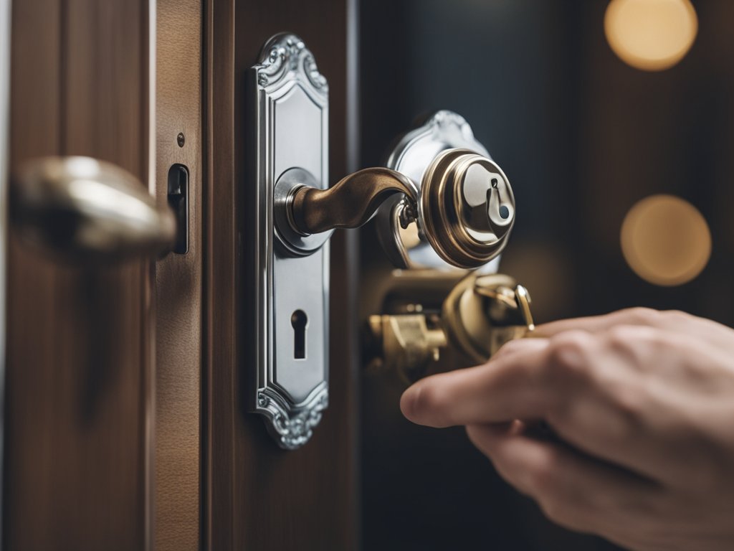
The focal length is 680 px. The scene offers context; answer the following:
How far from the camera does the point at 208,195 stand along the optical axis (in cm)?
34

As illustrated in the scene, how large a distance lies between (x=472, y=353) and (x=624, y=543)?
171 mm

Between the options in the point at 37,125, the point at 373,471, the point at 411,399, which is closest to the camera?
the point at 37,125

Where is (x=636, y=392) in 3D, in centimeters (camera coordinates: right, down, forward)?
(10, 5, 26)

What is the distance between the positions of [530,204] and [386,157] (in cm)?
29

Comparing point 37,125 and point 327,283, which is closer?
point 37,125

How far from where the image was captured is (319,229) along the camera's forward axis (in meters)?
0.36

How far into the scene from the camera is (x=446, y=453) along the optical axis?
1.84ft

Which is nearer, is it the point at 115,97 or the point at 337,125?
the point at 115,97

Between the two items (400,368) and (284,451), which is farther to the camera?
(400,368)

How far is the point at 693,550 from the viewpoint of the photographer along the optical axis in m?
0.29

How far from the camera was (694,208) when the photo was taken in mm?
775

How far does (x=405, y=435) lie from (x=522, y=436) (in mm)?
247

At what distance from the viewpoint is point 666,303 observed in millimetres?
750

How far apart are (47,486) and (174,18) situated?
22 cm

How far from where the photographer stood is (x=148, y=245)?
8.3 inches

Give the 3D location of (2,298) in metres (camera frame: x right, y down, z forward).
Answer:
(-0.11, 0.01, 0.22)

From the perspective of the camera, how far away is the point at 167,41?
326 mm

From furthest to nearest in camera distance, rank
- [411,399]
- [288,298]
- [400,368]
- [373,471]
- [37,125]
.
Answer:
[373,471] → [400,368] → [288,298] → [411,399] → [37,125]

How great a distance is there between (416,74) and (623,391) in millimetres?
343

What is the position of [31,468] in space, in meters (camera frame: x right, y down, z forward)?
(-0.11, 0.06, 0.22)

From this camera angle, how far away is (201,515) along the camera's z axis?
0.34 meters

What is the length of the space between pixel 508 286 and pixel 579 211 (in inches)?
13.0
